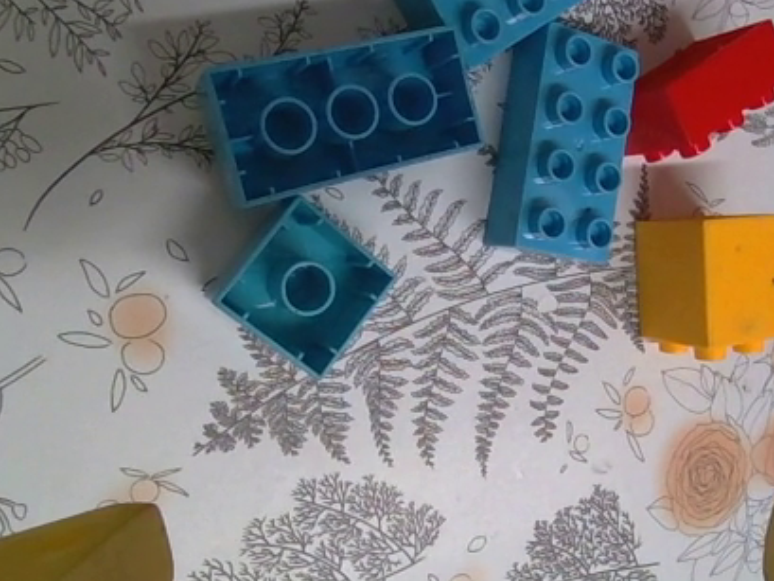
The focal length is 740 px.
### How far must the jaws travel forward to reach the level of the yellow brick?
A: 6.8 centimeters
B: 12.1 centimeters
B

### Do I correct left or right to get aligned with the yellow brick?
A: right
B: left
A

